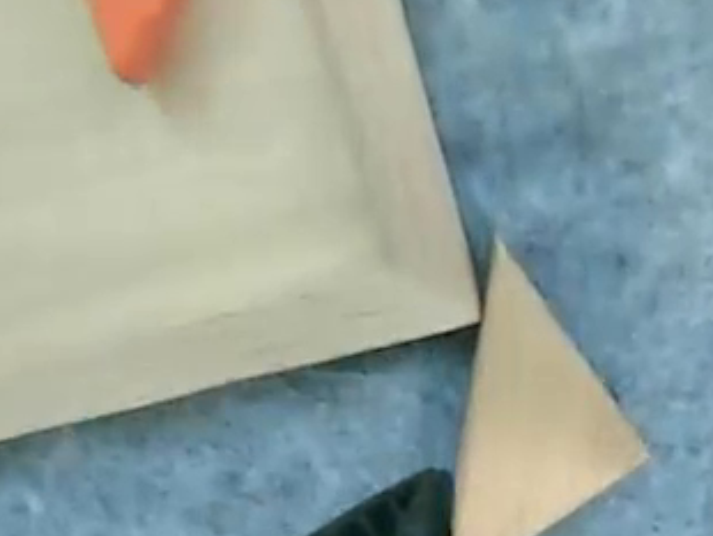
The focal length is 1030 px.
The camera is separated from the plain wooden triangle at pixel x=530, y=426 by 13.8 cm.
Point x=196, y=116 appears at a camera distance of 14.4 cm.
The z-distance from the camera to point x=175, y=198 is 14.6 cm.
Measured point to point, point x=491, y=173 and the plain wooden triangle at pixel x=530, y=426 are 3.5 cm apart.
The real-world distance between point x=196, y=116 and point x=396, y=143 is approximately 2.7 cm.
The estimated distance from point x=583, y=28 to point x=281, y=320 is 5.5 cm.
Point x=378, y=51 appears at a camera distance of 13.5 cm.
Along the camera's viewing axis, point x=396, y=143 is 13.7 cm out.
